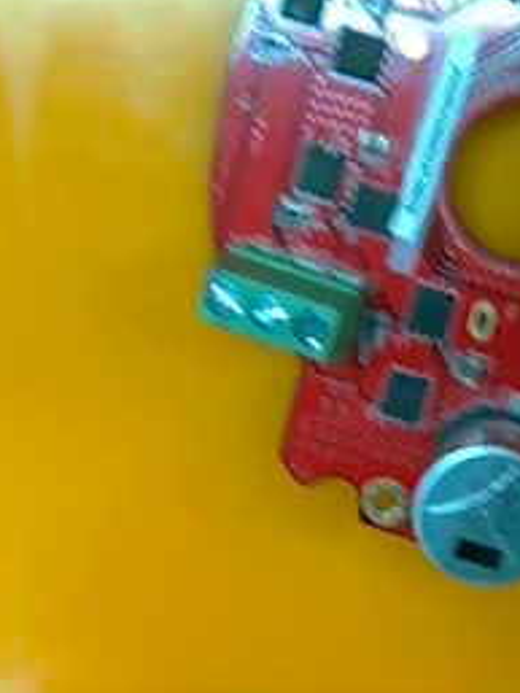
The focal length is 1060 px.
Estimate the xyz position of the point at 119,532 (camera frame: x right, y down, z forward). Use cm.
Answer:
(-1.9, 2.5, 14.4)

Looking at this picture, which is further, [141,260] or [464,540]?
[141,260]

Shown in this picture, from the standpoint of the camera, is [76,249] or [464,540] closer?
[464,540]

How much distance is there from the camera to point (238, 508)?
0.462 feet

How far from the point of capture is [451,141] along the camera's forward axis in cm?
12.3

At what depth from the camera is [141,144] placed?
0.133m

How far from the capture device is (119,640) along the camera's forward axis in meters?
0.147

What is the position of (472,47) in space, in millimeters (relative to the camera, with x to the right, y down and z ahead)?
(24, -33, 121)

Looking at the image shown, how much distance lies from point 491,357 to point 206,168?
0.135ft

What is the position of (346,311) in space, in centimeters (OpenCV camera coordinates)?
(1.0, -0.4, 11.8)

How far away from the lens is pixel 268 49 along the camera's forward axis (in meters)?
0.127

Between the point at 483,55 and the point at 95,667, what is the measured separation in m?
0.095

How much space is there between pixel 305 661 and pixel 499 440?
4.9 cm

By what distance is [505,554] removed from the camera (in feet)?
0.364

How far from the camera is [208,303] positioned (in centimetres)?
11.8

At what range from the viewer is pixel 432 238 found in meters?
0.125

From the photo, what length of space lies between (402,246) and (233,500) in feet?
0.134

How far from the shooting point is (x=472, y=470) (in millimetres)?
111

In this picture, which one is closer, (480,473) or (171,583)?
(480,473)

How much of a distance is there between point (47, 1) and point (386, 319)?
0.176 ft
